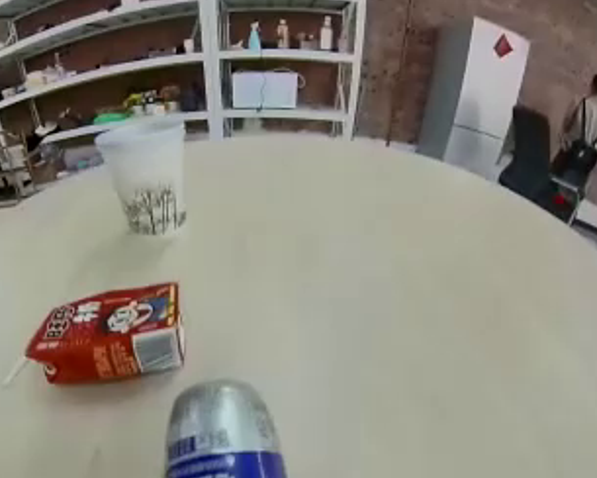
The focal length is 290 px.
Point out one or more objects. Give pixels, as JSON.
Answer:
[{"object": "cup", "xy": [143, 175]}, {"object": "carton", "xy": [106, 335]}]

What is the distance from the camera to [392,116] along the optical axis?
3.060 metres

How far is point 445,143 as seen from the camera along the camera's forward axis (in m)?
2.785

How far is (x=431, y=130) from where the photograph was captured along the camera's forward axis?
117.47 inches

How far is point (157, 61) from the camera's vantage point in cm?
201.7

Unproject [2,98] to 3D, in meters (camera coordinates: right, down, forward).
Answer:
(-2.483, -1.535, 1.913)

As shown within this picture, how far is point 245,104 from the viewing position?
2276 millimetres

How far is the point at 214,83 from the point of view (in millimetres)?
2177

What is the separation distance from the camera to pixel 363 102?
2.973 m

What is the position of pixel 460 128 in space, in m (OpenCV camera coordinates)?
(1.426, -1.009, 2.667)

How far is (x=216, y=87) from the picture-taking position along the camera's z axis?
2.193m
